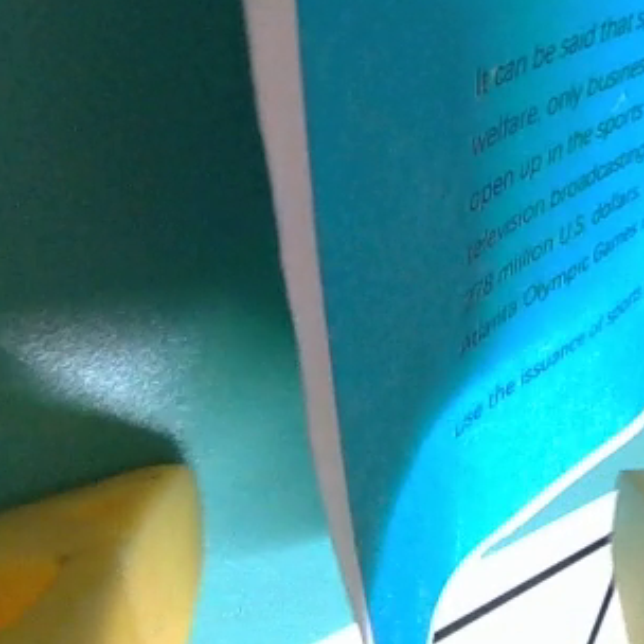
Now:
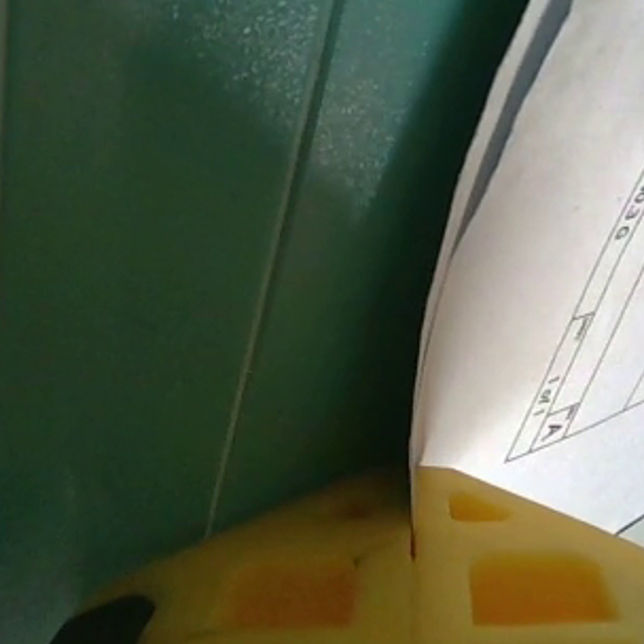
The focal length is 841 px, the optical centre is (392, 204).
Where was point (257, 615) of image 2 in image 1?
on the gripper
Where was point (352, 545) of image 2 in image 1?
on the gripper
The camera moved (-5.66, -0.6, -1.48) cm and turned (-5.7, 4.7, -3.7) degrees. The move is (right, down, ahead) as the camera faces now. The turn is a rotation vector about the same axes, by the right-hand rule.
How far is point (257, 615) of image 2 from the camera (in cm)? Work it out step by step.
In image 1: it moves with the camera, so can't triangulate
Depth: about 7.0 cm
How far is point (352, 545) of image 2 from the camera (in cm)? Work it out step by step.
In image 1: it moves with the camera, so can't triangulate
Depth: about 7.3 cm
